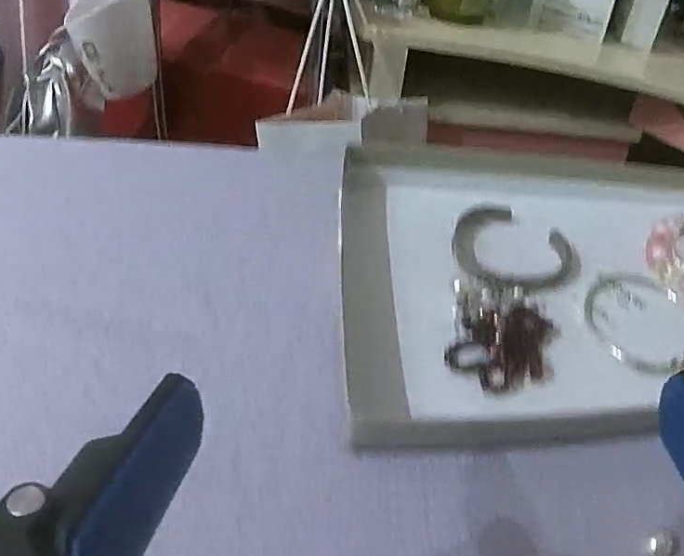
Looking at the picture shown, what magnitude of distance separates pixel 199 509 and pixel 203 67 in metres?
0.533

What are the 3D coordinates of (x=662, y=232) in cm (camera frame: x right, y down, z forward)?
(19.9, -2.6, 31.6)

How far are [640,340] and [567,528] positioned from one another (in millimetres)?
117

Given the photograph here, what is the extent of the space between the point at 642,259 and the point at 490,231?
97mm

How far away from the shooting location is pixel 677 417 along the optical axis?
9.6cm

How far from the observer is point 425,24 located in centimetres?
60.8

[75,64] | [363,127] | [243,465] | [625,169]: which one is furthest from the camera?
[75,64]

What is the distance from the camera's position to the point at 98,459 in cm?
8.3

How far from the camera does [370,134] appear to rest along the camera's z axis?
23.53 inches

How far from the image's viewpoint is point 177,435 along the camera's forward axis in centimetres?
10.3

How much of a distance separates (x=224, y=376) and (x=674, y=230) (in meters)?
0.285

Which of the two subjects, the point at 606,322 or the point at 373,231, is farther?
the point at 373,231

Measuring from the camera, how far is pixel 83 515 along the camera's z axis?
0.233ft

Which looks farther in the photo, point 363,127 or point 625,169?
point 363,127

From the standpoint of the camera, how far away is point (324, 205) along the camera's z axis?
1.092ft

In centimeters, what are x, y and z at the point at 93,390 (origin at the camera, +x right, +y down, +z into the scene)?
(-10.8, 5.0, 22.8)

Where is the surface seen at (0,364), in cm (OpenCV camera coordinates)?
(-16.0, 4.3, 23.0)

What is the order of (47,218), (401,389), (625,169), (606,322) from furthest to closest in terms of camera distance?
(625,169) > (47,218) > (606,322) > (401,389)

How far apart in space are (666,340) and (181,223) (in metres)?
0.270

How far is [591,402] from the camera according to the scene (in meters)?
0.234

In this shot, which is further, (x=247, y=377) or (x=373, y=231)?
(x=373, y=231)

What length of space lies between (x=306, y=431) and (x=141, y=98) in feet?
1.733

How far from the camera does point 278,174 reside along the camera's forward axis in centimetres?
35.3
